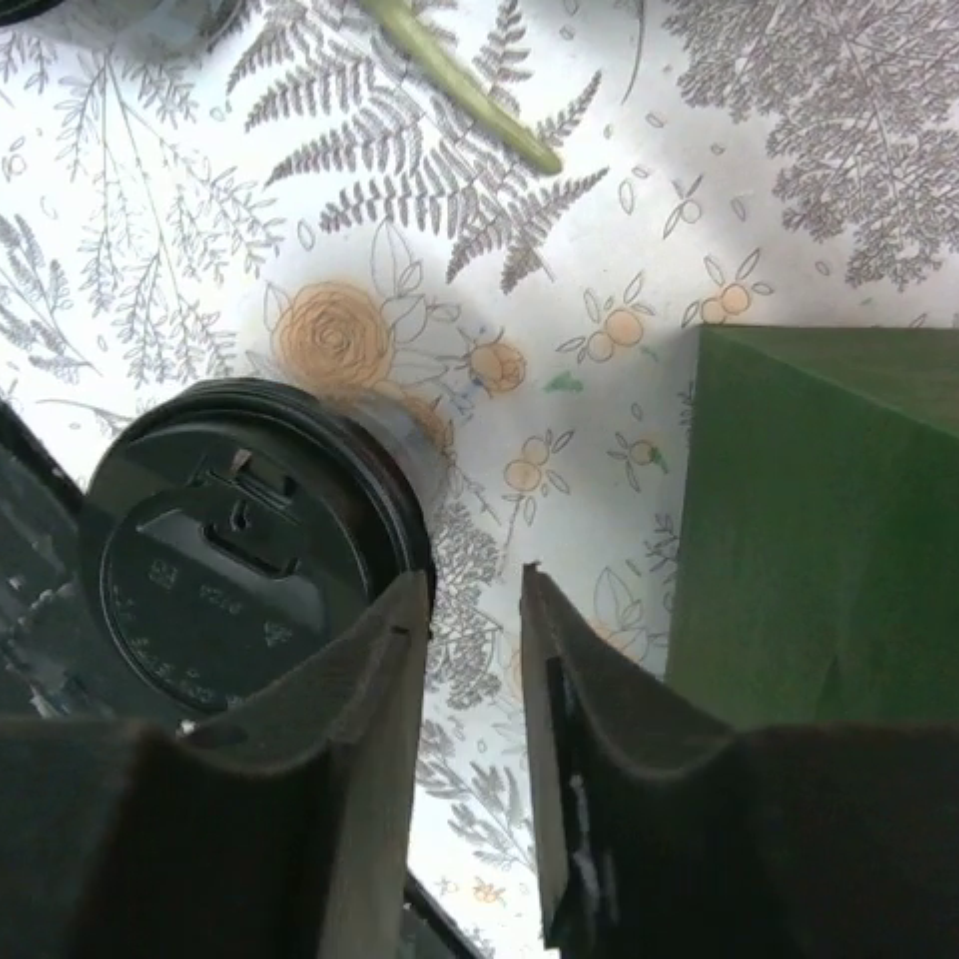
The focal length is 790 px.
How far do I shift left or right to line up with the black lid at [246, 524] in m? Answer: left by 0.051
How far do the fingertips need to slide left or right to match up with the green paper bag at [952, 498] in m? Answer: right by 0.060
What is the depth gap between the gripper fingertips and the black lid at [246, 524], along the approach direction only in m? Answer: 0.025
